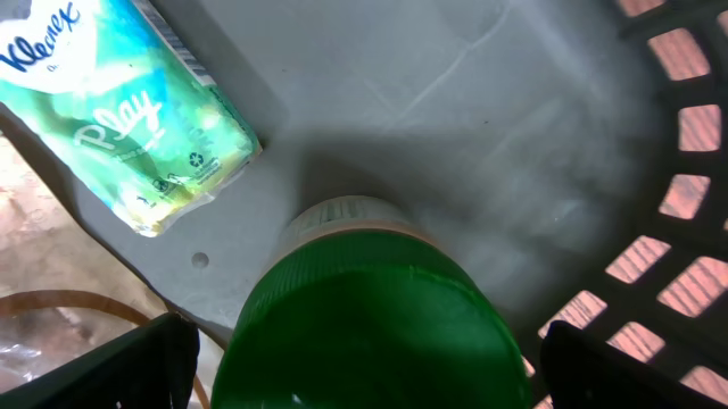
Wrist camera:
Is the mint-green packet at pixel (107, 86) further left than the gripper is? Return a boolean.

True

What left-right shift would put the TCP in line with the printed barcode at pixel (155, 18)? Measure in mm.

69mm left

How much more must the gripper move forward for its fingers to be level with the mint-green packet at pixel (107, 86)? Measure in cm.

4.7cm

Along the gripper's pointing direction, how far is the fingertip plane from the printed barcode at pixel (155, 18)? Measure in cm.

6.6cm

